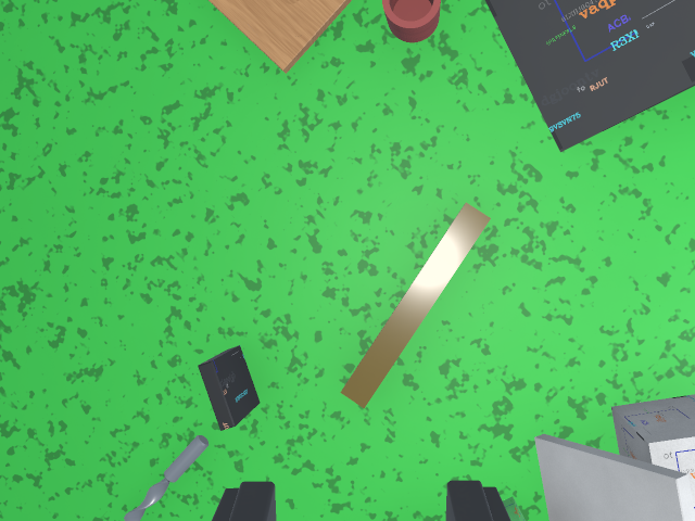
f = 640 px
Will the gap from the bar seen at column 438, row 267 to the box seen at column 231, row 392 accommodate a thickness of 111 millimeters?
No.
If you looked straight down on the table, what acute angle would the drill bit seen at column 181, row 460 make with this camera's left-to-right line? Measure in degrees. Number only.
48
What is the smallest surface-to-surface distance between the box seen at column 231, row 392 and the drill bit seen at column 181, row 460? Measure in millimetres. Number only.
35
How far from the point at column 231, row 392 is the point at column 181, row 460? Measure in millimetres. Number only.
77
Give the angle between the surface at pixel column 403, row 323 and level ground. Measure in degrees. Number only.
0
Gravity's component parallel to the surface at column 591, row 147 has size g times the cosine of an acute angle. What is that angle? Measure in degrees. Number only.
90
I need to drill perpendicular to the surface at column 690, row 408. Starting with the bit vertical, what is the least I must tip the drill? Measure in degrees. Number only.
90
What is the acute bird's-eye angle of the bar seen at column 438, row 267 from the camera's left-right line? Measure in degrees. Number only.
57
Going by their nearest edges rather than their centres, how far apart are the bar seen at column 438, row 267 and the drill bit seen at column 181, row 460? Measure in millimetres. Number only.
100
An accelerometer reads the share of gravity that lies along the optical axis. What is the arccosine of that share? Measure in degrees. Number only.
8
